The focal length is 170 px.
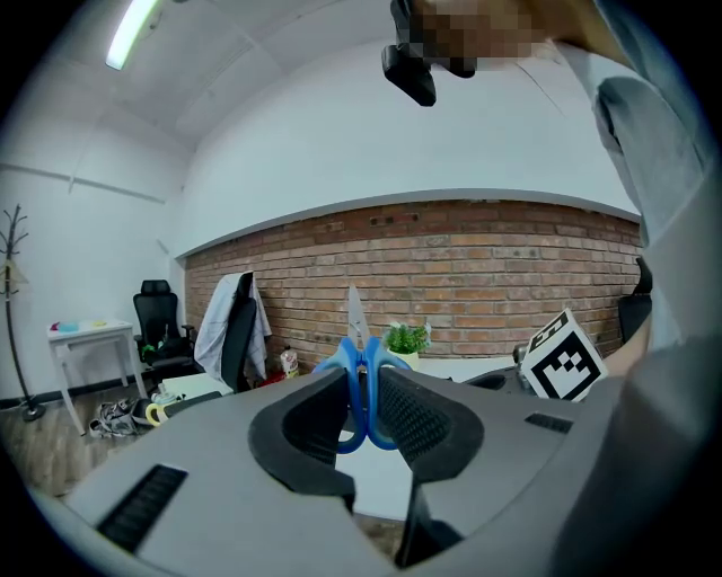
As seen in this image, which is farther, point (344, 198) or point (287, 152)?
point (287, 152)

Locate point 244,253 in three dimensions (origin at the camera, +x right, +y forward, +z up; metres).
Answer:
(-0.888, 1.127, 0.249)

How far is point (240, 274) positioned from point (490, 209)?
129.8cm

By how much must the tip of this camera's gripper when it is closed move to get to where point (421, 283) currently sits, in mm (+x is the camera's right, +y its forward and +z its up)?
(259, 631, 65)

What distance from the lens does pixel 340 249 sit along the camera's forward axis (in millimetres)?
869

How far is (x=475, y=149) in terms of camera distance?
526 mm

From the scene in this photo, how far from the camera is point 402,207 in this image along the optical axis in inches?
30.30

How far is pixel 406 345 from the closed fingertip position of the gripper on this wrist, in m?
0.541

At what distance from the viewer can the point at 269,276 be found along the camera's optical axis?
1030 mm

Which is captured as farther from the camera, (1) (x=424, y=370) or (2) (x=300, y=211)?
(2) (x=300, y=211)

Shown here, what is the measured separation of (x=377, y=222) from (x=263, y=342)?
0.921 metres

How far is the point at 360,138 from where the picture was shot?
2.247 feet

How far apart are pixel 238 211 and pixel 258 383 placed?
3.694ft

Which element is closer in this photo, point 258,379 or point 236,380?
point 236,380

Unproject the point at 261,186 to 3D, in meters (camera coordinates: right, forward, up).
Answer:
(-0.631, 0.888, 0.625)

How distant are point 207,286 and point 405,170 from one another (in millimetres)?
1917

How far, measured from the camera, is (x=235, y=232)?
984 mm

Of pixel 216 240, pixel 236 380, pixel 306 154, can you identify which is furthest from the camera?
pixel 216 240

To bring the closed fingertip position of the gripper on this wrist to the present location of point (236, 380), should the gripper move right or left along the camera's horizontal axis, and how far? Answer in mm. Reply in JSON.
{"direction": "left", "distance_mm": 638}

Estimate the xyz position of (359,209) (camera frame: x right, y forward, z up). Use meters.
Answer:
(-0.013, 0.838, 0.400)

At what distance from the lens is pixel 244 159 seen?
987 mm

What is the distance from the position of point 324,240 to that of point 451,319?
750 mm

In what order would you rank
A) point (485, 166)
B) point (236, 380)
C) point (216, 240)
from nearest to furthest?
1. point (485, 166)
2. point (236, 380)
3. point (216, 240)

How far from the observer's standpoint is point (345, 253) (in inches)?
33.79

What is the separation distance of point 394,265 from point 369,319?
28.5cm

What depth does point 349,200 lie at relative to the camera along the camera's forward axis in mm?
699

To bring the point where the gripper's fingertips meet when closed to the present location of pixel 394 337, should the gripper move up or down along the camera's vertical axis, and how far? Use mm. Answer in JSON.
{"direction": "down", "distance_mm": 138}
